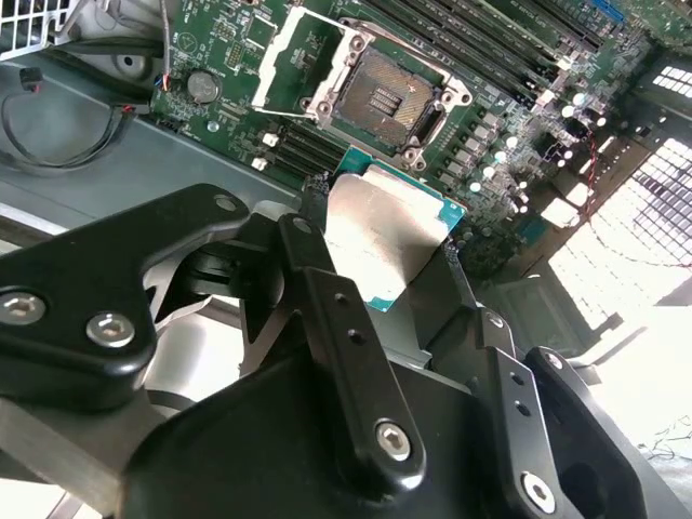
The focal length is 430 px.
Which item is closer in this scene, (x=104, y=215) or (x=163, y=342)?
(x=104, y=215)

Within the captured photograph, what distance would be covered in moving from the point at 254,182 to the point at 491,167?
176 mm

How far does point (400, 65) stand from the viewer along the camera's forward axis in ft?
0.918

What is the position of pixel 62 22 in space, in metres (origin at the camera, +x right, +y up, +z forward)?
(-0.180, 0.150, 0.269)

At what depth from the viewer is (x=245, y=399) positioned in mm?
66

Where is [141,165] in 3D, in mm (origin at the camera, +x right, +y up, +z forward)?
(-126, 56, 263)

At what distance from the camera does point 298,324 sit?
0.089 meters

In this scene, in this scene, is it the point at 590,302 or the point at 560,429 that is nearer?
the point at 560,429

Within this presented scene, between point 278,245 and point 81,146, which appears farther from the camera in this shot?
point 81,146

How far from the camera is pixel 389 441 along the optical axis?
63 mm

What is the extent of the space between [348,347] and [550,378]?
0.062 meters

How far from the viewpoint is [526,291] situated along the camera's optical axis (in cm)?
31.0

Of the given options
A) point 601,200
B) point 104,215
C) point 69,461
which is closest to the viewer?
point 69,461

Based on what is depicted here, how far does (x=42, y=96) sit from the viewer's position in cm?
26.6

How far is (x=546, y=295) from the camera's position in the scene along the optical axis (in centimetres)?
30.0

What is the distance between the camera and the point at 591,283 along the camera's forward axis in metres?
0.281

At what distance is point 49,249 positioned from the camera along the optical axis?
0.071 metres

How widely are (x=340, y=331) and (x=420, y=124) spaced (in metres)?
0.251

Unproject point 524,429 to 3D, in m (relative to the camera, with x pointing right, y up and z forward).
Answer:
(0.033, -0.032, 0.078)

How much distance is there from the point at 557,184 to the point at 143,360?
0.325 metres

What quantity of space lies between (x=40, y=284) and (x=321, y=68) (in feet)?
0.841

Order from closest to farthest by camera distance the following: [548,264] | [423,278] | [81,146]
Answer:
[423,278] → [81,146] → [548,264]

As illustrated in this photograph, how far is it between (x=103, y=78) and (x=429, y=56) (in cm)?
22.8
